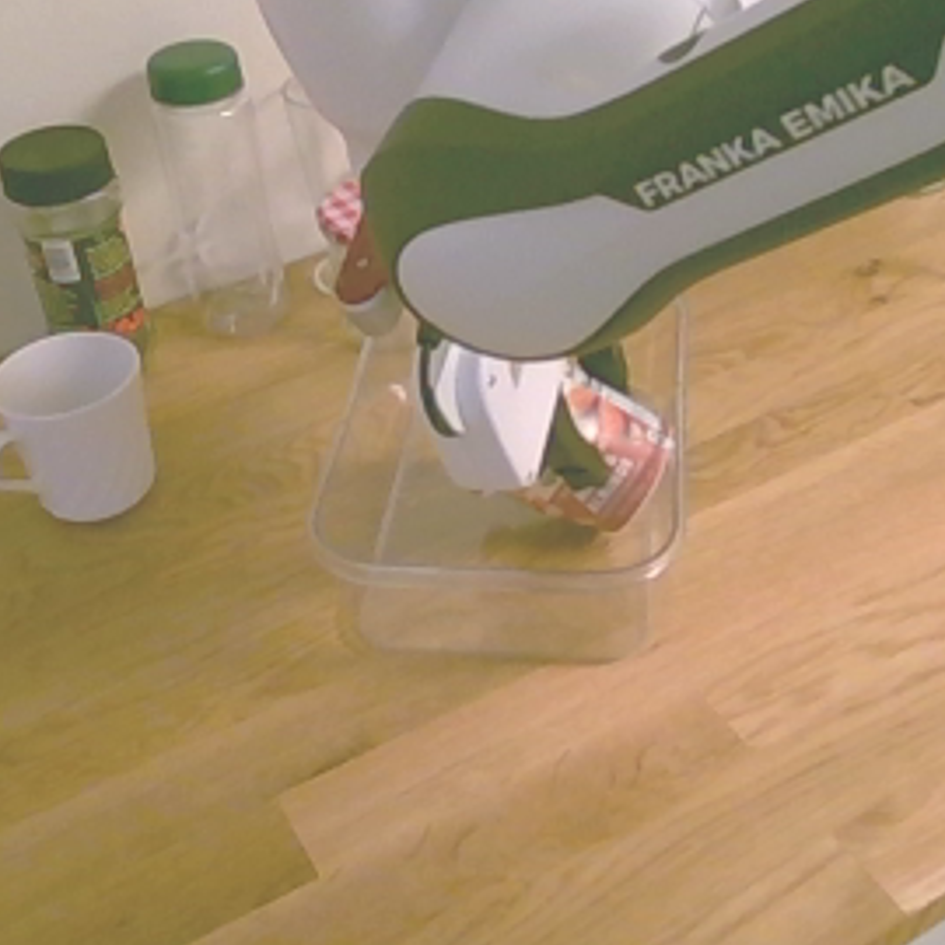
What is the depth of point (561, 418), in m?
0.646
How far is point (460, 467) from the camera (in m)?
0.592
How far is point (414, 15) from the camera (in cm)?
47.1
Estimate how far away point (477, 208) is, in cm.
39.5
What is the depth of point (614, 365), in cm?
72.3
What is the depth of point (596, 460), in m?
0.691
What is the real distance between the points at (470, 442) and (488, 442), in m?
0.008
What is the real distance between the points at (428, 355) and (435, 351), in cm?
0.3
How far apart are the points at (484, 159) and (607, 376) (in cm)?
35.2
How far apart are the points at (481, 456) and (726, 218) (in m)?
0.229
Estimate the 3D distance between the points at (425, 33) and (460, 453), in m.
0.184
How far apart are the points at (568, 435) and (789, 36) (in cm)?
35.1
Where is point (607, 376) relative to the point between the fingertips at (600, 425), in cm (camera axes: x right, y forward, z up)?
0.4, 0.6, 2.6
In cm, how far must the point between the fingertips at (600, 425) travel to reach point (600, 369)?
3.0
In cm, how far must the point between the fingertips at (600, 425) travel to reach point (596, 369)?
3.0
